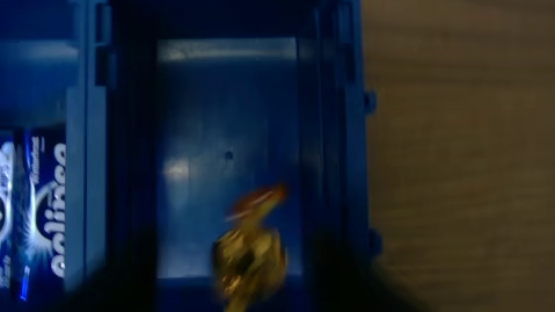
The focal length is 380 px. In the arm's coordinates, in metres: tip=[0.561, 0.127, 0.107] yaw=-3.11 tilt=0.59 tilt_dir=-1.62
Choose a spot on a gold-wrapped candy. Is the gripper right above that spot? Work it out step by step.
Gold-wrapped candy: at (249, 248)
Where the gripper would land: (231, 180)
Offset right in the picture ~ 0.007 m
Offset up in the picture ~ -0.026 m
Picture right, in the arm's axes = (cos(yaw), sin(yaw)) = (cos(-3.11), sin(-3.11)) = (-1.000, -0.032)
Picture up, in the arm's axes = (-sin(yaw), cos(yaw)) = (0.032, -1.000)
Move = offset right * picture right + offset up * picture up = 0.007 * (-1.000, -0.032) + (-0.026) * (0.032, -1.000) = (-0.008, 0.026) m
Goal = tip + move = (0.561, 0.127) + (-0.008, 0.026) = (0.553, 0.153) m
Length of the move = sqrt((-0.008)**2 + 0.026**2) = 0.027 m
Lined up (within 0.02 m)? 0.027 >= 0.02, so no
